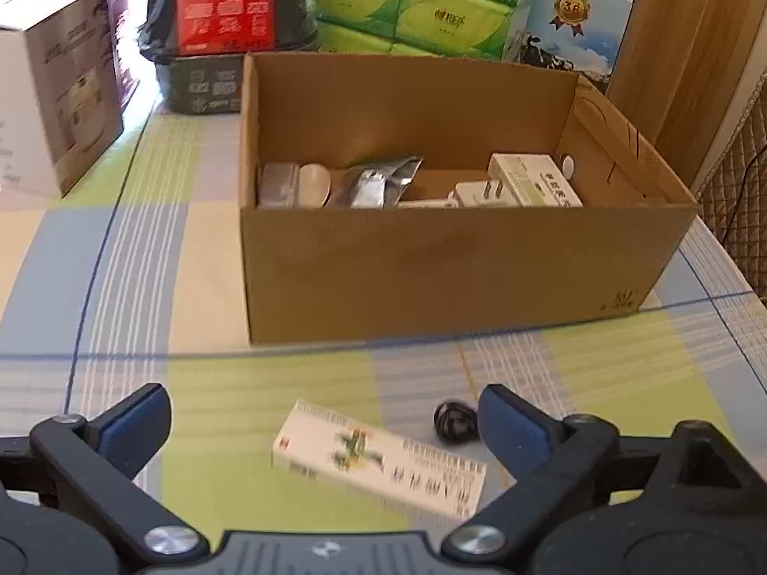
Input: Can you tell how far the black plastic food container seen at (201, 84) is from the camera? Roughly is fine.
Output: 55cm
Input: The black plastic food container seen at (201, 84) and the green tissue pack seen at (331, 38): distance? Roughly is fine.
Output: 18cm
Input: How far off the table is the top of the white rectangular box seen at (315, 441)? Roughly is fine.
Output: 3cm
